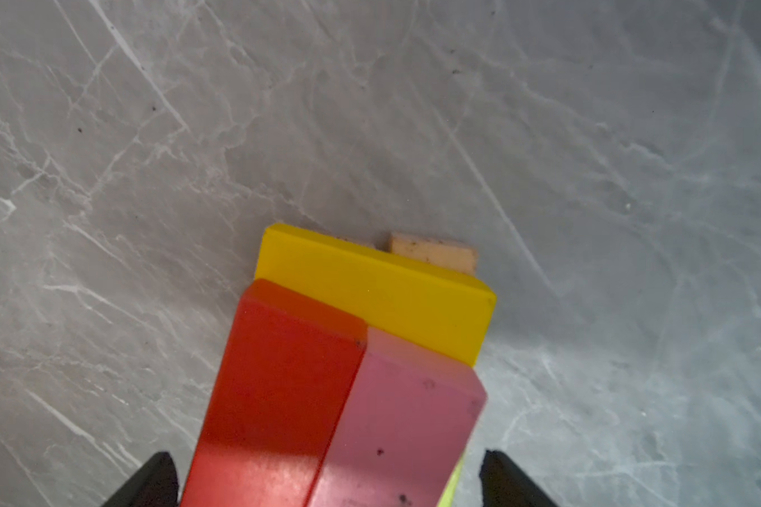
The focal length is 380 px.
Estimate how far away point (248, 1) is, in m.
0.114
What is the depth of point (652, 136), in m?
0.110
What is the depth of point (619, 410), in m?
0.125
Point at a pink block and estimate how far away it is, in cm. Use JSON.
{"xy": [384, 466], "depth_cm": 8.7}
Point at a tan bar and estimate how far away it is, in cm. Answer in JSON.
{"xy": [435, 253], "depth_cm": 10.8}
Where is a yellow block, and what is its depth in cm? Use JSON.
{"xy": [384, 290], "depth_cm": 9.5}
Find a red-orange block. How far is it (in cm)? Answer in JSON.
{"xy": [274, 414], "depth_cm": 8.7}
